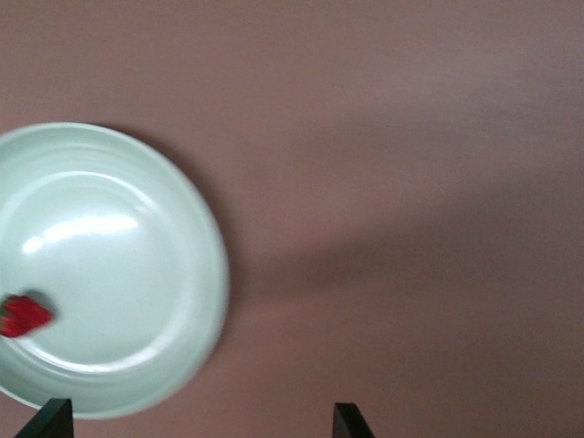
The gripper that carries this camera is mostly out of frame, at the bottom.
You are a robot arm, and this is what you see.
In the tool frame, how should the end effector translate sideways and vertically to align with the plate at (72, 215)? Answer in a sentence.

Move the gripper 3.9 inches left and 3.2 inches up.

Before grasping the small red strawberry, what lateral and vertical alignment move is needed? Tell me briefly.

Roughly 5.2 inches left and 0.5 inches up.

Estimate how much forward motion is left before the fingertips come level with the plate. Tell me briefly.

Approx. 5.8 inches.

